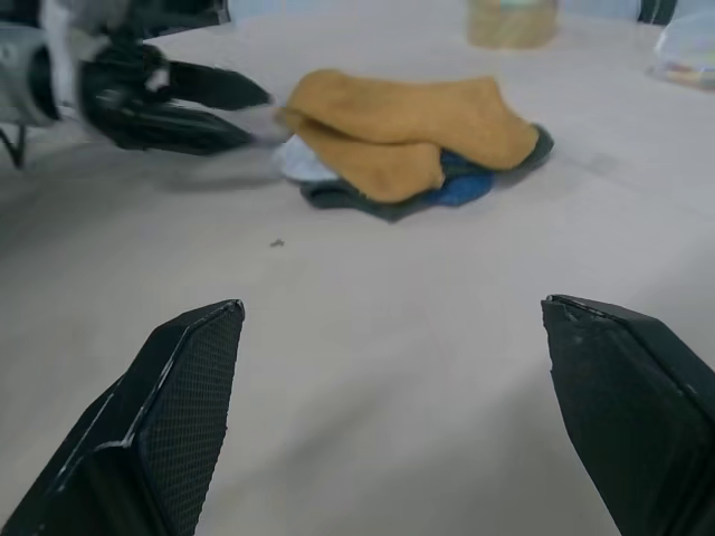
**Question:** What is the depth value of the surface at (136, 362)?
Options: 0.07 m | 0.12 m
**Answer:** 0.07 m

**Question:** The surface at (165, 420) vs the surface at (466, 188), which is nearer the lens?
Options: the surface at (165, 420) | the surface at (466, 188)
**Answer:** the surface at (165, 420)

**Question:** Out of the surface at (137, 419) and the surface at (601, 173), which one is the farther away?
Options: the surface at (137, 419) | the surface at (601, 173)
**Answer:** the surface at (601, 173)

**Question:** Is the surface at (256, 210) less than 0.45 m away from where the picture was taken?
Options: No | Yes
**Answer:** Yes

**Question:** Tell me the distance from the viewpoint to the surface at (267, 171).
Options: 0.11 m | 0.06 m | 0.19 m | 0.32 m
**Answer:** 0.32 m

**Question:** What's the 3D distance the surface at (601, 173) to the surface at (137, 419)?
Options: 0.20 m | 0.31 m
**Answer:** 0.31 m

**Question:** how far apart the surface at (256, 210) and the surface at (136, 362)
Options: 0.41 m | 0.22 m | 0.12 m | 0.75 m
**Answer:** 0.22 m

